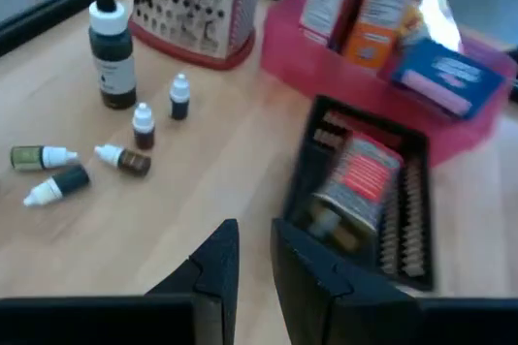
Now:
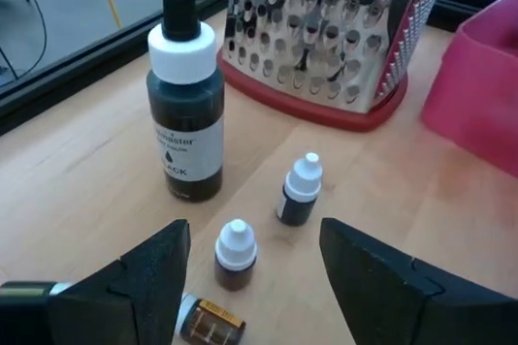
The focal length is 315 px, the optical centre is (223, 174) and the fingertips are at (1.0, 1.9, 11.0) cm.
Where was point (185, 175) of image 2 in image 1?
[113, 90]
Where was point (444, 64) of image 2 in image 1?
[264, 30]
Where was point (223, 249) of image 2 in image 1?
[136, 120]
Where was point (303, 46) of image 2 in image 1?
[182, 15]
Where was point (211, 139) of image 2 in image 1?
[127, 67]
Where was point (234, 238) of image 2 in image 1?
[140, 113]
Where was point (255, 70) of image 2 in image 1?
[155, 29]
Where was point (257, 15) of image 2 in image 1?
out of view
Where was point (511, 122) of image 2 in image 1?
[298, 64]
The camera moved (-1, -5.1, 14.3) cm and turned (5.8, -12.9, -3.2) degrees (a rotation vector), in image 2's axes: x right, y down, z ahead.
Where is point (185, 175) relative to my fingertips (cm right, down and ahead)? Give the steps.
In image 1: (113, 90)
Lens distortion: small
Without the rotation = (113, 90) rotated by (-5.8, 12.9, 3.2) degrees = (193, 123)
Disparity in y = 123 − 175 = -52 px
Pixels from centre = 123 − 174 = -51 px
Depth = (focal length × move down − pixels from centre × move ahead) / disparity = (315 × (-5.1) − (-51) × 14.3) / (-52) = (-1606.5 − (-729.3)) / (-52) = -877.2 / (-52) = 16.9 cm
Right of the camera = (x − centre x) × depth / focal length = (185 − 223) × 16.9 / 315 = -2.0 cm
Down from the camera = (y − centre y) × depth / focal length = (175 − 174) × 16.9 / 315 = 0.1 cm
From the fingertips = (right, down, depth) − fingertips = (-2.0, 0.1, 16.9) − (1.0, 1.9, 11.0) = (-3.0, -1.8, 5.9) cm
Between the fingers? no
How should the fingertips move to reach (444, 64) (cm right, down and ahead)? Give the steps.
In image 1: (264, 30)
Lens distortion: small
Without the rotation = (264, 30) rotated by (-5.8, 12.9, 3.2) degrees = (344, 64)
Disparity in x = 344 − 444 = -100 px
Pixels from centre = 344 − 223 = 121 px
Depth = (focal length × move right − pixels from centre × move ahead) / disparity = (315 × (-1) − 121 × 14.3) / (-100) = (-315 − 1730.3) / (-100) = -2045.3 / (-100) = 20.5 cm
Right of the camera ≈ 14.6 cm
Down from the camera ≈ -7.3 cm
From the fingertips = (right, down, depth) − fingertips = (14.6, -7.3, 20.5) − (1.0, 1.9, 11.0) = (13.6, -9.2, 9.5) cm
Between the fingers? no
